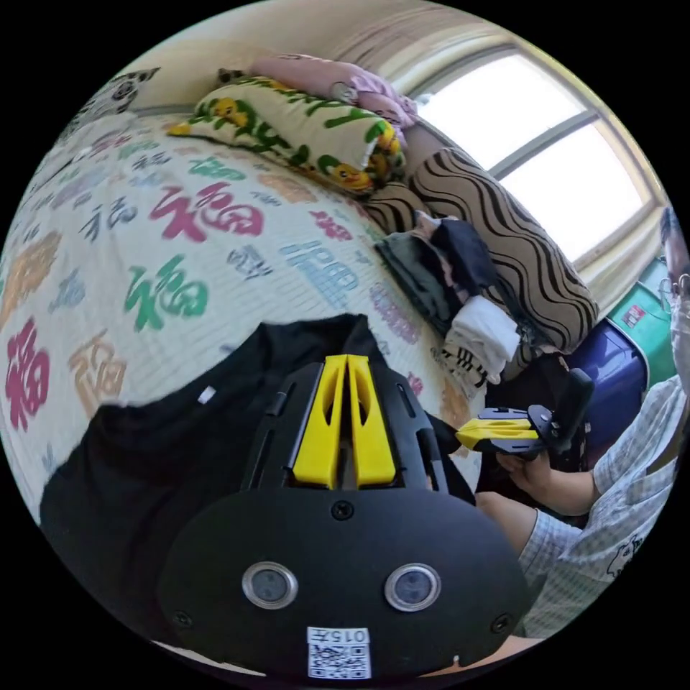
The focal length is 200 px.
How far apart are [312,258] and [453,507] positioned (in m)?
0.477

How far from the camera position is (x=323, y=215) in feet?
1.861

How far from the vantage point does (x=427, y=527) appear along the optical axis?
0.133 feet

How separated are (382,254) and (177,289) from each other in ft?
2.139

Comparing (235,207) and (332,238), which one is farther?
(332,238)

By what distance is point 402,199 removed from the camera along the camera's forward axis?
0.782m

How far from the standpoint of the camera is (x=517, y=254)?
678mm

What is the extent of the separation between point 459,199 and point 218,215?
0.985 metres

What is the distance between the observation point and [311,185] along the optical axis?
2.141ft

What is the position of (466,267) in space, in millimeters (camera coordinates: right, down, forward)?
(361, -262, 527)

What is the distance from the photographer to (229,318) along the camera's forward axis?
257 mm

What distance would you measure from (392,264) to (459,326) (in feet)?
1.028

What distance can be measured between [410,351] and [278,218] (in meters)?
0.475

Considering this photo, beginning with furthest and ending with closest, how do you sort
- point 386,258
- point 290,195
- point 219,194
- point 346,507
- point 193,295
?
point 386,258 → point 290,195 → point 219,194 → point 193,295 → point 346,507

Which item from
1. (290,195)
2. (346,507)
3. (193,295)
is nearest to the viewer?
(346,507)

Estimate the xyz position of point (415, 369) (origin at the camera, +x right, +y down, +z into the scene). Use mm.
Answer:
(165, 43, 485)

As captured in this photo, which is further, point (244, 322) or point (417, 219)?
point (417, 219)

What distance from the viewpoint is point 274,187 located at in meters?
0.487

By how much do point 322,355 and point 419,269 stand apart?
1.718ft

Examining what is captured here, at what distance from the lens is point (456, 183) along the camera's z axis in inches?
26.77

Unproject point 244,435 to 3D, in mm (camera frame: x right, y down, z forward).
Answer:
(-120, 96, 204)

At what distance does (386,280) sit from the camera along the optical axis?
0.610m

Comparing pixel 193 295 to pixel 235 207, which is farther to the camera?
pixel 235 207
